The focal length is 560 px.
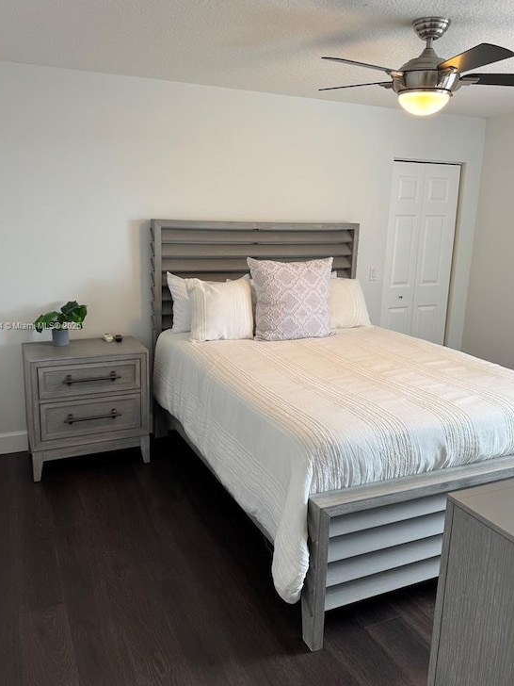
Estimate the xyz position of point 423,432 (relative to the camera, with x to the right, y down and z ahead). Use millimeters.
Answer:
(650, 350, 2205)

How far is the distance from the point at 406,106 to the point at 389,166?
2.03 meters

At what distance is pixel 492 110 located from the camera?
429cm

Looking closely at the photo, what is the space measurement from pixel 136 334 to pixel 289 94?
77.6 inches

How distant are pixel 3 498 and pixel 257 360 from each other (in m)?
1.55

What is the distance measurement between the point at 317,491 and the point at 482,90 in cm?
292

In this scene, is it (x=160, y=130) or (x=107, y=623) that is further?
(x=160, y=130)

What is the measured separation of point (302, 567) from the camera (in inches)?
78.6

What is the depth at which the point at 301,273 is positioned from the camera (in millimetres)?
3581

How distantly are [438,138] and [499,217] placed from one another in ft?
2.73

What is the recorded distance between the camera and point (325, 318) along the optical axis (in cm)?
362

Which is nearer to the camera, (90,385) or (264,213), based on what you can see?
(90,385)

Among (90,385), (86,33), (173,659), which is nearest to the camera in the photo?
(173,659)

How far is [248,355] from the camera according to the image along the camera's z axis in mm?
3115

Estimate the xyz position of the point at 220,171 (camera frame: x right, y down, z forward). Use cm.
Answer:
(-25, -119, 384)

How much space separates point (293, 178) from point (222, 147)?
592 millimetres

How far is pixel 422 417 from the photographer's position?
2.27 meters

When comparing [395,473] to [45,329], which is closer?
[395,473]

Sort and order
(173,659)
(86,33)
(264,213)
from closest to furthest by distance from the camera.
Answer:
(173,659)
(86,33)
(264,213)

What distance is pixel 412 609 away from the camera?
7.59ft

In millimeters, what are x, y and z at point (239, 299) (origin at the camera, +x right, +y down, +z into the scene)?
(-109, -276, 3510)

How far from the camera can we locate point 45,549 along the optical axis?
2621 millimetres

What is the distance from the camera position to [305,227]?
4.09 meters
